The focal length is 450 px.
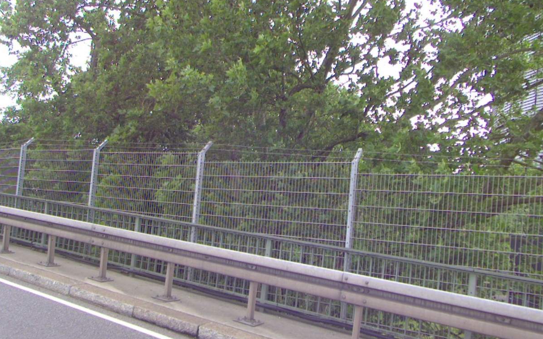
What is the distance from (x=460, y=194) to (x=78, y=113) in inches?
406

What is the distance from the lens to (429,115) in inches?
268

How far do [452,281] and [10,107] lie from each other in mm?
18564

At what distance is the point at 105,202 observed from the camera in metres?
10.8

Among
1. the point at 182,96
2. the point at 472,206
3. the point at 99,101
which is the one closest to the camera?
the point at 472,206

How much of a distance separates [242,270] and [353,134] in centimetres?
452

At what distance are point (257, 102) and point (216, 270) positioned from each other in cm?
313

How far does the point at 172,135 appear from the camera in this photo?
1867 cm

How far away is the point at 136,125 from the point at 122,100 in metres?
1.18

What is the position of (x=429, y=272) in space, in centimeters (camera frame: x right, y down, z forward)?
(202, 128, 574)

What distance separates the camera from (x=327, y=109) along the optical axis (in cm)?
711

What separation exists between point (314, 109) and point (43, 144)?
9.07 metres

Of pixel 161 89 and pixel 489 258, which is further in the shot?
pixel 161 89

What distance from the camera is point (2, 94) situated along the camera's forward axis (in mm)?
19287

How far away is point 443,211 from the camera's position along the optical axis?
5.78 metres

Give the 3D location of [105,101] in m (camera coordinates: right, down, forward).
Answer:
(-5.16, -2.02, 13.82)

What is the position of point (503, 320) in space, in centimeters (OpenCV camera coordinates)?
(208, 131, 402)

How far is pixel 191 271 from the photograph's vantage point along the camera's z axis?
269 inches

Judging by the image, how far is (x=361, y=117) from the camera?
312 inches

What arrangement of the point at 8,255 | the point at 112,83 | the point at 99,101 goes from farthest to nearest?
the point at 99,101
the point at 112,83
the point at 8,255

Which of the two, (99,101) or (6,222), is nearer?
(6,222)

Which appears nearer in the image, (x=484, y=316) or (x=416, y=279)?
(x=484, y=316)

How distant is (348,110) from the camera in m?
7.14
